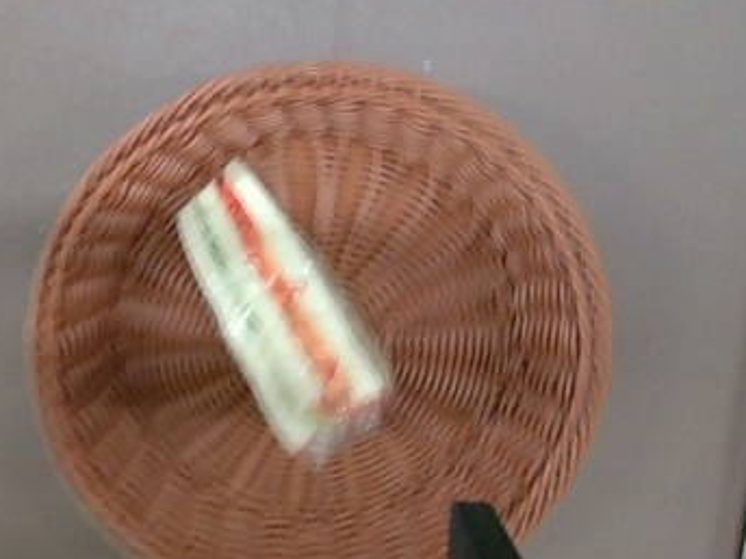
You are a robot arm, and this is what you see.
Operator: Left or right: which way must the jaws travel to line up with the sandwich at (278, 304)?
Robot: Right.
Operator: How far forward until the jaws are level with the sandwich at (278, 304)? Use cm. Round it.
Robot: 22 cm.
